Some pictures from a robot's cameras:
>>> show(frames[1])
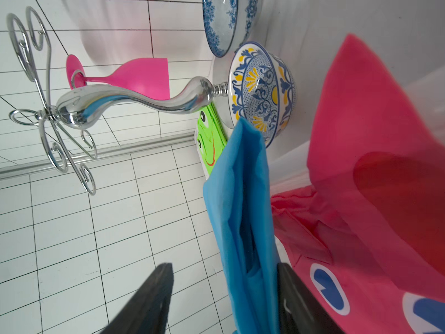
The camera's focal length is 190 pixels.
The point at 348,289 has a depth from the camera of 198 mm.
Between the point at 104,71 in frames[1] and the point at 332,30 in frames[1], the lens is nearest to the point at 332,30 in frames[1].
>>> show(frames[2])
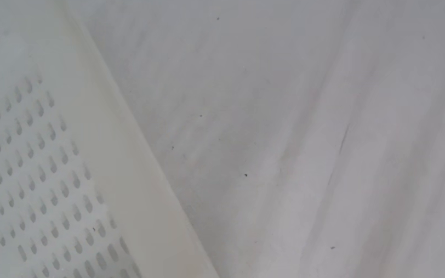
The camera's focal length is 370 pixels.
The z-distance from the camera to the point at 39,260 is 242 mm.
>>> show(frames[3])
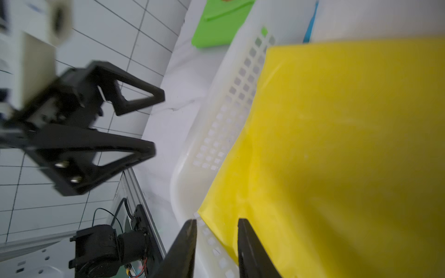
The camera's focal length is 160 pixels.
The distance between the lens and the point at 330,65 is 118 mm.
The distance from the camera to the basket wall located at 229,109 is 191 mm.
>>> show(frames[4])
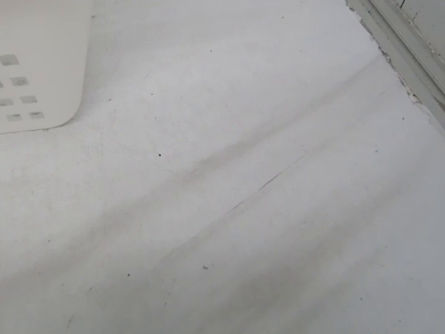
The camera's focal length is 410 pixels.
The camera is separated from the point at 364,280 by 185 mm.
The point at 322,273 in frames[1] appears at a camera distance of 225 mm.
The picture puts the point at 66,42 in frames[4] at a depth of 167 mm.
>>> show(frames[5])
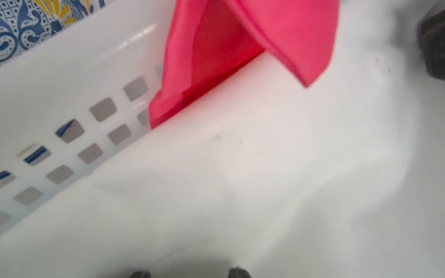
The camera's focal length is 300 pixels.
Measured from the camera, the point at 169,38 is 64 mm away.
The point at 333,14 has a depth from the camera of 66 mm.
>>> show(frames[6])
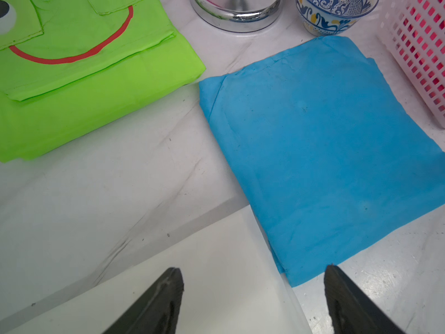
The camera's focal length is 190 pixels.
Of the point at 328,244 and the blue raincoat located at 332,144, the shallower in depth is the point at 328,244.
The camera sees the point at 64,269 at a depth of 188 mm.
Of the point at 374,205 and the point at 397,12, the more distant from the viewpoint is the point at 397,12.
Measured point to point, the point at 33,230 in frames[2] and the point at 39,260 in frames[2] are 18 mm apart.
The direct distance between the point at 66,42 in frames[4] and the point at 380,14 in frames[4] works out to 272 mm.
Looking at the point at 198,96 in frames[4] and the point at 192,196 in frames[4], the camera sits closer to the point at 192,196 in frames[4].
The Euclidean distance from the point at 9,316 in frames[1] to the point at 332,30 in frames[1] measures 953 mm.
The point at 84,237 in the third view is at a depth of 293 mm.
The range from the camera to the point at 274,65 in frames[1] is 195 mm.
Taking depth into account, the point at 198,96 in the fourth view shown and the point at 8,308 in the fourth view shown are 140 mm apart.
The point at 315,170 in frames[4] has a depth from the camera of 215 mm.
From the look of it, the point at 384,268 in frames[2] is 172 mm from the camera.
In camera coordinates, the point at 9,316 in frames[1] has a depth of 535 mm.
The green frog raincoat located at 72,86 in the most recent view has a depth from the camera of 220 mm.
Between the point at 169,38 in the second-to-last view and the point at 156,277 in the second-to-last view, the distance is 79 mm.
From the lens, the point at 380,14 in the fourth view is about 349 mm away.
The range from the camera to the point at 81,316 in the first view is 578 mm.
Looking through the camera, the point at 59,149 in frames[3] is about 117 mm away.
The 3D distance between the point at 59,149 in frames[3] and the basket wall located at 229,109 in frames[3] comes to 158 mm.
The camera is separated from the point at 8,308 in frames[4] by 157 mm.
